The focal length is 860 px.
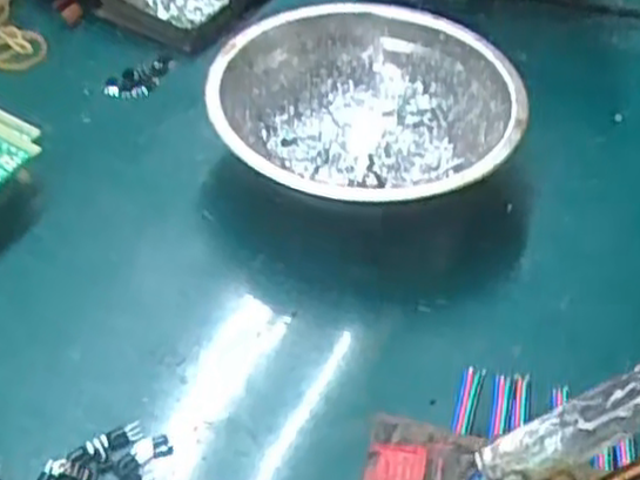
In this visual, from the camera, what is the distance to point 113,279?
326 mm

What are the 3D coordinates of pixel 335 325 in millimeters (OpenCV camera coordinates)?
(6, 31, 314)

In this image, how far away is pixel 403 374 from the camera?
30.1 centimetres

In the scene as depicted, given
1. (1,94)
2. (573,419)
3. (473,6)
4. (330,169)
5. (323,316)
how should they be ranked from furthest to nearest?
(473,6)
(1,94)
(330,169)
(323,316)
(573,419)

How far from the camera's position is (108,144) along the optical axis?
37.7cm

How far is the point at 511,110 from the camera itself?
34.1 centimetres

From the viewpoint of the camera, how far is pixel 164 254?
33.6 centimetres

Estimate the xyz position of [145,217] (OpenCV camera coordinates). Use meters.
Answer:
(-0.071, -0.009, 0.348)

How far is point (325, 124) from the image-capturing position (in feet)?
1.241

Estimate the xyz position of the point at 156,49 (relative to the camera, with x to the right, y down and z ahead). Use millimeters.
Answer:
(-80, -93, 422)

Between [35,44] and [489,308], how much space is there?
25.9 cm

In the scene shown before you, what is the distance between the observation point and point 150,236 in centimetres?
34.3

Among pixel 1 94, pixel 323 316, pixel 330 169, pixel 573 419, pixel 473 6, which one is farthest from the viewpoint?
pixel 473 6

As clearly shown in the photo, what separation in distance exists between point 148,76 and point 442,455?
248 mm

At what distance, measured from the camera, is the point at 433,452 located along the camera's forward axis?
24.1 cm

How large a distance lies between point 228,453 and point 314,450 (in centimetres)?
2.8

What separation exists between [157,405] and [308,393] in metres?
0.051

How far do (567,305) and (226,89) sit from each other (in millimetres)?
161

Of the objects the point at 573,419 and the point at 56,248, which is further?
the point at 56,248

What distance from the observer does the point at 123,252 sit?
336 millimetres

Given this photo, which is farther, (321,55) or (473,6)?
(473,6)

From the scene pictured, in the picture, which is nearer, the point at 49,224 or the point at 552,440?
the point at 552,440

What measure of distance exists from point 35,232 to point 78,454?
104 mm
